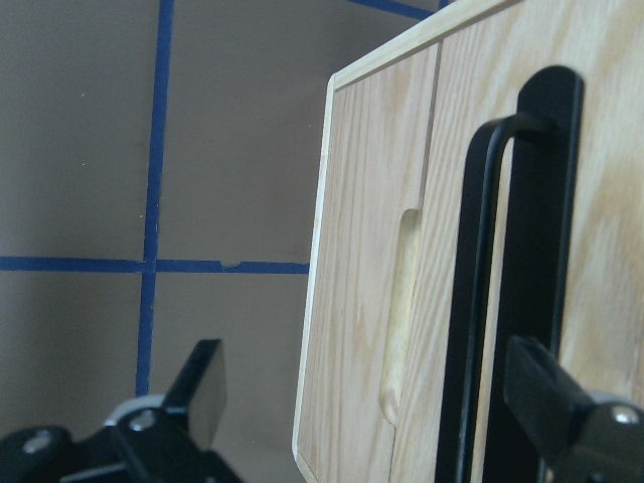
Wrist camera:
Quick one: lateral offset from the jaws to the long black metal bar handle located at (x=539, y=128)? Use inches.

2.4in to the right

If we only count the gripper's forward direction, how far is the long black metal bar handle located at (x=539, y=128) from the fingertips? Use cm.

2.2cm

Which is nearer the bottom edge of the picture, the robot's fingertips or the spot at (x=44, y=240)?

the robot's fingertips

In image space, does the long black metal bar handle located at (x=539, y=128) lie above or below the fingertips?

above

